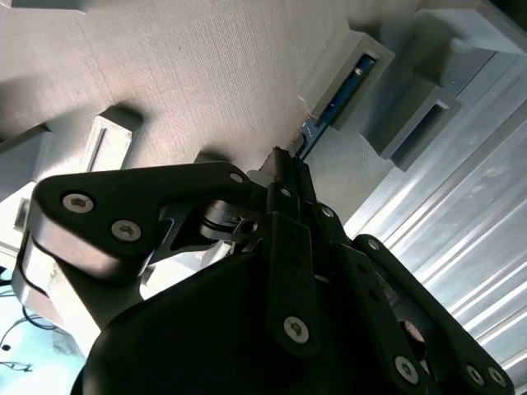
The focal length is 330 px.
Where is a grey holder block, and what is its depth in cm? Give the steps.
Position in the image: (348, 45)
Opposite edges: (313, 116), (370, 37)
Apparent size = √((370 - 313)² + (116 - 37)²) = 97 px
Physical size ≈ 3.5 cm
Distance from the camera = focal length · physical size / apparent size = 330 · 3.5 / 97 = 11.9 cm
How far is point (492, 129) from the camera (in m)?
0.16
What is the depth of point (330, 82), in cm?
12.5
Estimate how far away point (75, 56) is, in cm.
14.2
